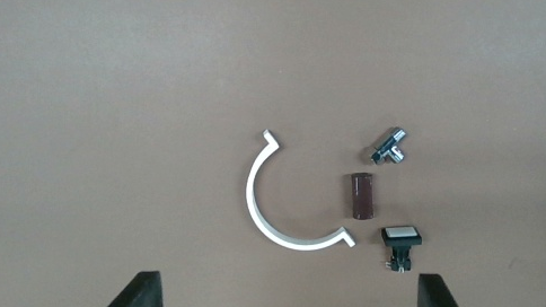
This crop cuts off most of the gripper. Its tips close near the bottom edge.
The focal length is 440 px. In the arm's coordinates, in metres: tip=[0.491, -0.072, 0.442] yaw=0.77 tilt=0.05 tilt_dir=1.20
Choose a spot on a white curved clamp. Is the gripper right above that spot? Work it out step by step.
White curved clamp: pixel (280, 238)
Spot straight below the gripper: (294, 157)
Offset right in the picture ≈ -0.022 m
Offset up in the picture ≈ -0.110 m
Picture right, in the arm's axes = (cos(yaw), sin(yaw)) = (cos(0.77), sin(0.77)) = (0.718, 0.696)
Picture up, in the arm's axes = (-sin(yaw), cos(yaw)) = (-0.696, 0.718)
Move = offset right · picture right + offset up · picture up = -0.022 · (0.718, 0.696) + (-0.110) · (-0.696, 0.718) = (0.061, -0.094) m
New position = tip + move = (0.491, -0.072) + (0.061, -0.094) = (0.552, -0.166) m
Length of the move = √(0.061² + (-0.094)²) = 0.112 m
Lined up (within 0.02 m)? 0.112 ≥ 0.02, so no
